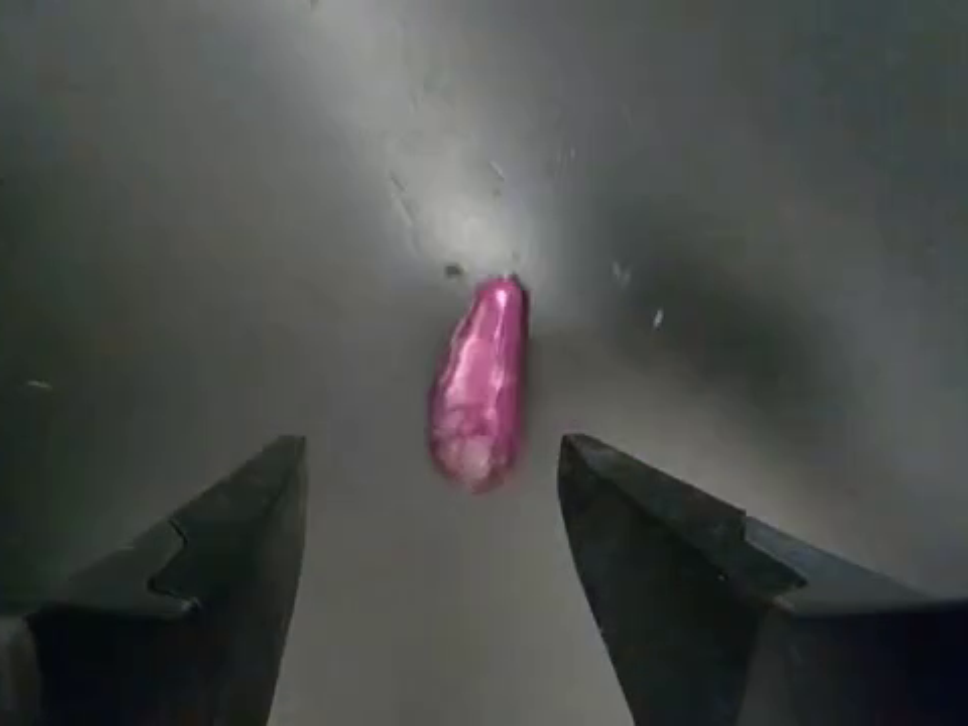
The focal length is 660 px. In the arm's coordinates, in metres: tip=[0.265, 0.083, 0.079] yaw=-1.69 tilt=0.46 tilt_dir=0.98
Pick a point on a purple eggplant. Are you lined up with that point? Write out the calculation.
Purple eggplant: at (476, 382)
Going straight down, the gripper lands at: (544, 386)
Gap right in the picture ≈ -0.013 m
Gap up in the picture ≈ 0.005 m
Picture right, in the arm's axes = (cos(yaw), sin(yaw)) = (cos(-1.69), sin(-1.69)) = (-0.119, -0.993)
Picture up, in the arm's axes = (-sin(yaw), cos(yaw)) = (0.993, -0.119)
Move = gap right · picture right + gap up · picture up = -0.013 · (-0.119, -0.993) + 0.005 · (0.993, -0.119) = (0.007, 0.012) m
Target = tip + move = (0.265, 0.083) + (0.007, 0.012) = (0.272, 0.095) m
Distance to move = √(0.007² + 0.012²) = 0.014 m
Lined up (within 0.02 m)? 0.014 < 0.02, so yes
